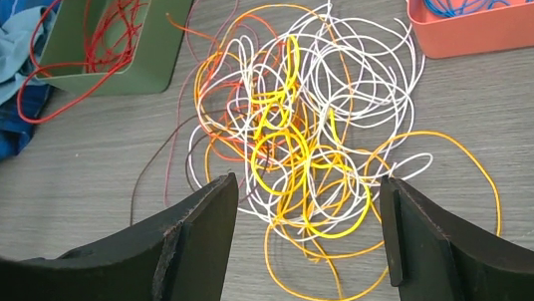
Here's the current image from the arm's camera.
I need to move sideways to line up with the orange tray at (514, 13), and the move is 14 centimetres right.
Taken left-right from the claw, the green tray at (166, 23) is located 18 centimetres left.
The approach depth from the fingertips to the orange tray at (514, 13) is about 16 centimetres.
